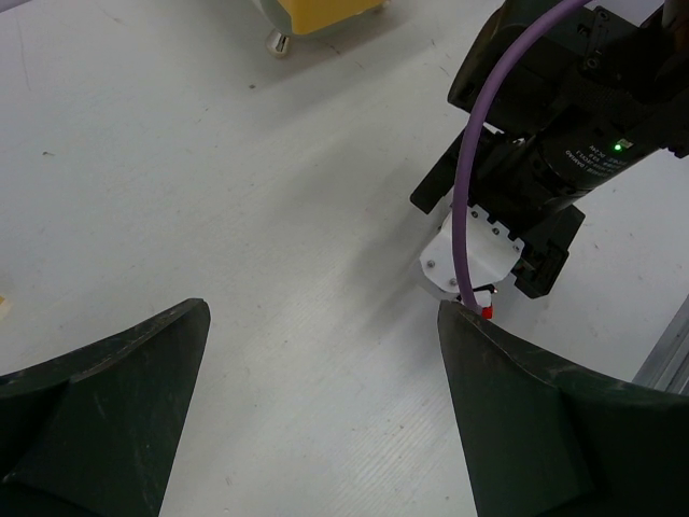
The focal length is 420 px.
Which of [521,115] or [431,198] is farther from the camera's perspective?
[431,198]

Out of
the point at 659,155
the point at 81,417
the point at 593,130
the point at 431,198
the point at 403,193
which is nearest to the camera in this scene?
the point at 81,417

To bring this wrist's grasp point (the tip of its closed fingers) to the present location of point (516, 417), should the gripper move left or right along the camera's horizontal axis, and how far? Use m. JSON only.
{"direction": "right", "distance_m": 0.042}

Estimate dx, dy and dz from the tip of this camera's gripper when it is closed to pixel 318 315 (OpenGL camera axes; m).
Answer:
(-0.011, -0.030, -0.227)

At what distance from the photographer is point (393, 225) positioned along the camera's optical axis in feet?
1.376

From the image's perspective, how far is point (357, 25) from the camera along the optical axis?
1.649 ft

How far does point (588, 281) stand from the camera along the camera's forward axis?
1.426 feet

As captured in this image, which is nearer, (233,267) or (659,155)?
(233,267)

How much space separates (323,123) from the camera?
447 millimetres

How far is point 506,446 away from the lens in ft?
0.297

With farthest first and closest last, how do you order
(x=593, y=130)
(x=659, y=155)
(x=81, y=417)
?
(x=659, y=155), (x=593, y=130), (x=81, y=417)

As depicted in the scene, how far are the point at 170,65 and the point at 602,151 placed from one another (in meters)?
0.410

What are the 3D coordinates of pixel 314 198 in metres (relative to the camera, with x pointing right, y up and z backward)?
(-0.021, 0.063, -0.416)

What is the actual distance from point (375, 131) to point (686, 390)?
0.402 m

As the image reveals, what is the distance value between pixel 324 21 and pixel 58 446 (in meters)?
0.380

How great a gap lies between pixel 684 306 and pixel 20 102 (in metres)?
0.700

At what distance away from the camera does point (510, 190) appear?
28.9 cm

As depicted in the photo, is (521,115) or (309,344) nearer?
(521,115)

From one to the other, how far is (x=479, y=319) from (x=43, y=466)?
105 millimetres

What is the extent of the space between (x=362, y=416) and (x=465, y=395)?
25.2cm

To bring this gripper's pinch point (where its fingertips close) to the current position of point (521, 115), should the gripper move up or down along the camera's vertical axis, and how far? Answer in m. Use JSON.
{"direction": "up", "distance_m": 0.100}

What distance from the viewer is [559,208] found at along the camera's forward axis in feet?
0.940

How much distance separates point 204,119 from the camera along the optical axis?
1.395 ft

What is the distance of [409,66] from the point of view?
495 mm

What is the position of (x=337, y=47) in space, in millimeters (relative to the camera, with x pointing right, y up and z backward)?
(1, 248, -485)

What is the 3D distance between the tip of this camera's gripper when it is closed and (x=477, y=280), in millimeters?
170

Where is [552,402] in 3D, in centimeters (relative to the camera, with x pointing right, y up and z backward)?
(3.7, -2.4, -7.1)
